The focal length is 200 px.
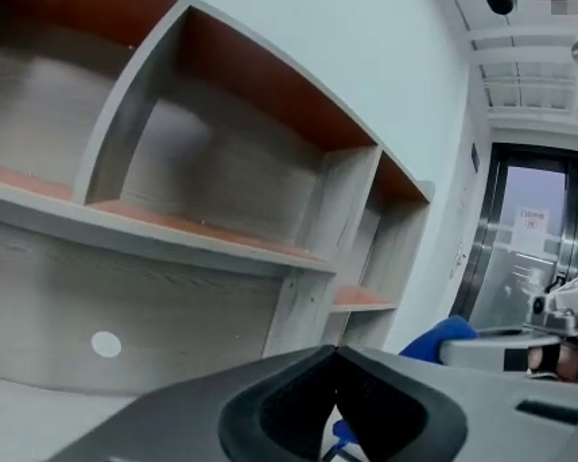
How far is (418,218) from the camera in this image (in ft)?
1.46

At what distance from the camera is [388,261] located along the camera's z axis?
19.11 inches

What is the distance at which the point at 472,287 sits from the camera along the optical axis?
4.703 ft

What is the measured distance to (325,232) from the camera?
337mm

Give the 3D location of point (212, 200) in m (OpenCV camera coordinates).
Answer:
(-0.119, -0.048, 0.319)

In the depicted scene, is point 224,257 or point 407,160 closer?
point 224,257

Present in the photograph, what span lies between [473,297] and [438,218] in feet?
4.75

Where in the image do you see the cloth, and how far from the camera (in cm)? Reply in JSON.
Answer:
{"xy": [438, 341], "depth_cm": 12.9}

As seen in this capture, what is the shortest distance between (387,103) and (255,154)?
16.24 inches

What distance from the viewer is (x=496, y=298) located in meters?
1.23

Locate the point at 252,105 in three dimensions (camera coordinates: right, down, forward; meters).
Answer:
(-0.066, -0.204, 0.316)

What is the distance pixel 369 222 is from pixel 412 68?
0.57m

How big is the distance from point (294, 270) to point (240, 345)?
0.19 m

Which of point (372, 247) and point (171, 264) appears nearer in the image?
point (171, 264)

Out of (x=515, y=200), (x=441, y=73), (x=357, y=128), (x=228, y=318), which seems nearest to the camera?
(x=357, y=128)

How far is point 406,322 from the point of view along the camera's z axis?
85.9 centimetres

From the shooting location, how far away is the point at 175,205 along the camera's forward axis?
29.4 cm

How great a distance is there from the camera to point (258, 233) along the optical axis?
14.35 inches
